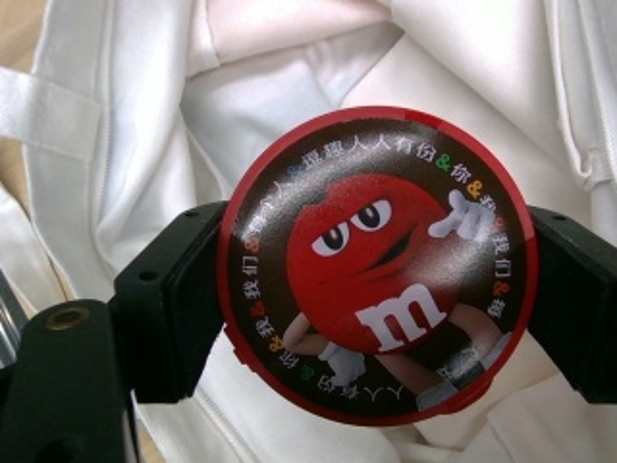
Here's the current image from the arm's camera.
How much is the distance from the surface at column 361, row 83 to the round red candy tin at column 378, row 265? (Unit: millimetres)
171
